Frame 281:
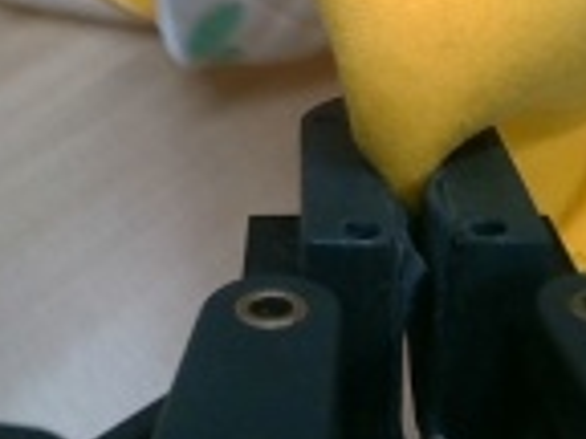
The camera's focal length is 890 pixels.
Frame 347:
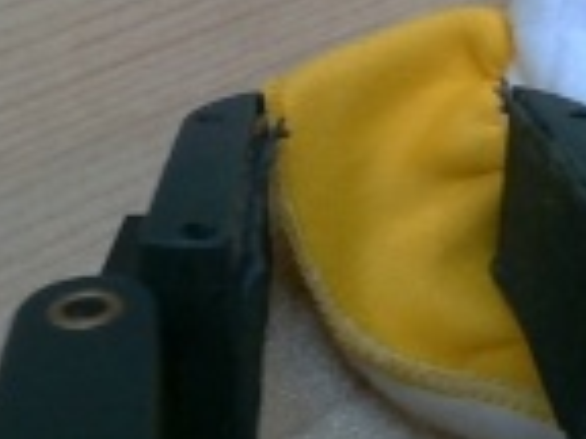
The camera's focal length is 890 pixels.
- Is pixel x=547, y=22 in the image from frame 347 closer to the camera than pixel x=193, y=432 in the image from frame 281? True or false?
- false
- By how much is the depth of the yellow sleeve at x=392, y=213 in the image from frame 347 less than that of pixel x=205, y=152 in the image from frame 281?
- 3.4 in
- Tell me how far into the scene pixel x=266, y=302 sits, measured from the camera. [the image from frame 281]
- approx. 3.0 in
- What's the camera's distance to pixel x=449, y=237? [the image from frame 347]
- approx. 3.8 in
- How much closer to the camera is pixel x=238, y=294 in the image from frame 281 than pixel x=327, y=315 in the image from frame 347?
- 0.9 in
